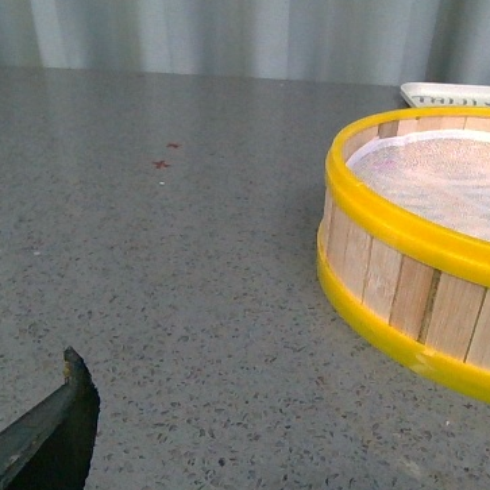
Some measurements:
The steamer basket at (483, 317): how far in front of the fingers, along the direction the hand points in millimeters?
92
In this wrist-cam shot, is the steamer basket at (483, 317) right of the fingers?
yes
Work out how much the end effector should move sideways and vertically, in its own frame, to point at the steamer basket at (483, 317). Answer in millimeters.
right 73, then down 45
